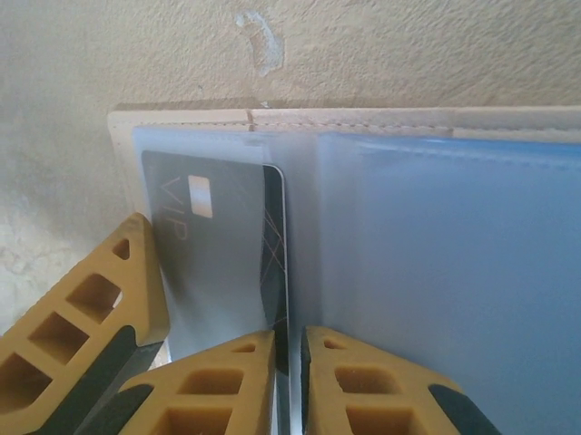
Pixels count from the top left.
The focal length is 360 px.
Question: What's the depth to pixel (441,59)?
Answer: 6.0 cm

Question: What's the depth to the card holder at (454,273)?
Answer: 6.6 cm

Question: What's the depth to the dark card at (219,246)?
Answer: 10.2 cm

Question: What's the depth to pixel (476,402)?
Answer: 7.3 cm

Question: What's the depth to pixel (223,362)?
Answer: 7.2 cm

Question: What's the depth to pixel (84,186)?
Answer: 14.3 cm

